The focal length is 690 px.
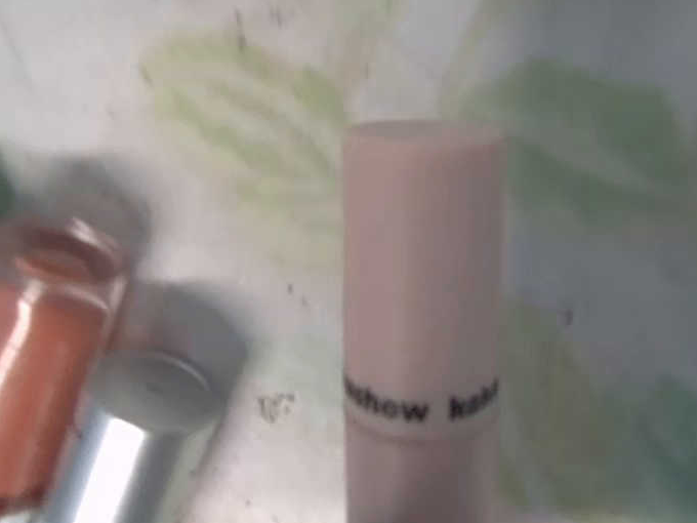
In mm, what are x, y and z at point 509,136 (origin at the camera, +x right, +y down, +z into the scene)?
(26, -18, 106)

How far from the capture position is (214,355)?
0.129m

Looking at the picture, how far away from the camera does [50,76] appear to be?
4.86 inches

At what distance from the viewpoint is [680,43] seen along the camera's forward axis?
3.82 inches

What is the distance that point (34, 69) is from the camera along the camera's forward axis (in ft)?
0.406

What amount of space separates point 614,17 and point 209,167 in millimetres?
70

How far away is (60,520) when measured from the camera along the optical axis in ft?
0.405

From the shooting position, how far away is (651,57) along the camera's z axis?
9.8 centimetres

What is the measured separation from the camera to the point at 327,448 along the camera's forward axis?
12.8 centimetres

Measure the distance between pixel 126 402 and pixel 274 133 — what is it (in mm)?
47

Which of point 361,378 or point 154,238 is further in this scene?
point 154,238

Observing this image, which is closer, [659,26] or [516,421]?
[659,26]

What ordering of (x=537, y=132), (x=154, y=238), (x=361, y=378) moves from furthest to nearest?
(x=154, y=238) > (x=537, y=132) > (x=361, y=378)

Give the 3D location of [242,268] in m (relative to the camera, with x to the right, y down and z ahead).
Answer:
(-0.018, 0.001, 0.123)

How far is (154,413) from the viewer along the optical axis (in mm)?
117

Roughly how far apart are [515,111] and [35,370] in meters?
0.086

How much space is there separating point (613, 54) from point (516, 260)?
3.3cm

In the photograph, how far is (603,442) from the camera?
11.4 cm

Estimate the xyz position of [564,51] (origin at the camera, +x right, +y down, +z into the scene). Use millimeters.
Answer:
(33, -30, 101)

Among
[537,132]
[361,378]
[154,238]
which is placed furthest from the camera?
[154,238]

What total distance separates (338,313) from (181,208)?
0.032 m

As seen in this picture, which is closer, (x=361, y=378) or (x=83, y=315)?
(x=361, y=378)

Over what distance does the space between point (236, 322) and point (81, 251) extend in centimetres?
2.8
